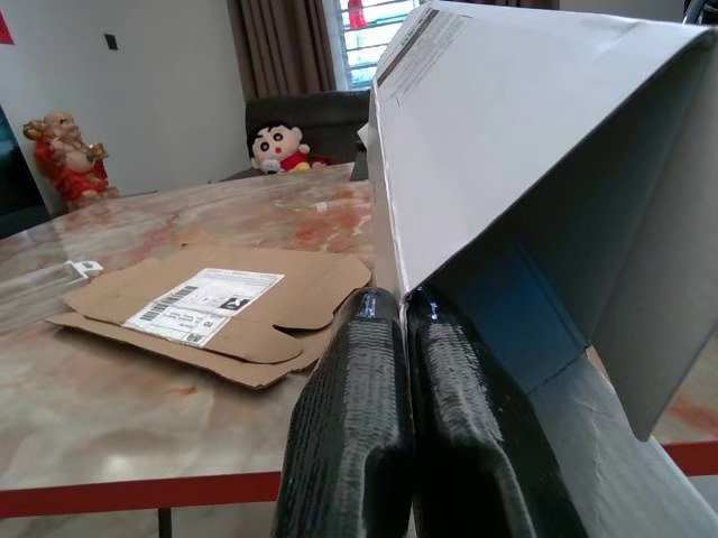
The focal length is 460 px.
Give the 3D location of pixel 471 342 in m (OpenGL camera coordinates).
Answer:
(0.016, -0.011, -0.068)

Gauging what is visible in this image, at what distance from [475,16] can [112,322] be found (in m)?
0.341

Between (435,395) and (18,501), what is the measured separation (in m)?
0.269

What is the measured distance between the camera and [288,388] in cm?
26.8

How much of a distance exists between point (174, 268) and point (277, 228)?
0.534 feet

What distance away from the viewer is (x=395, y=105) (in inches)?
7.97

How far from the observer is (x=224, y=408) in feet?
0.852

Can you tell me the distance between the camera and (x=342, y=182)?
2.666 ft

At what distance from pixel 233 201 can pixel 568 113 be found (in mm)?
769

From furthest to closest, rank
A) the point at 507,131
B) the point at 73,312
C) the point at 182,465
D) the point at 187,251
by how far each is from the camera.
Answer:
the point at 187,251 → the point at 73,312 → the point at 182,465 → the point at 507,131

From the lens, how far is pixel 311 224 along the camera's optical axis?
0.580m

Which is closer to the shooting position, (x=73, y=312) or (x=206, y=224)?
(x=73, y=312)

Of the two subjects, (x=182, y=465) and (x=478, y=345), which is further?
(x=182, y=465)

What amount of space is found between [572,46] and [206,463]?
0.749 ft

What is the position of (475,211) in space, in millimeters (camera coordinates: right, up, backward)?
(22, 11, -90)

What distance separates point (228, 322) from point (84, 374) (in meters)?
0.101

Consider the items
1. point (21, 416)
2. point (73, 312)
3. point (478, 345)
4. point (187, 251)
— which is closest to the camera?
point (478, 345)

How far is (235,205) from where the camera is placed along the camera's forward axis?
2.509ft

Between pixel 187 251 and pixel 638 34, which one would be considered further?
pixel 187 251

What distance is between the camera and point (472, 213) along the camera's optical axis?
0.090 meters

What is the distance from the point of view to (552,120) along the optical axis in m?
0.082

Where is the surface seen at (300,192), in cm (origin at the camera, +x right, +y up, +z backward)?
(-10.9, 13.0, -78.3)

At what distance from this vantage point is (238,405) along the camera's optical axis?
0.854 feet
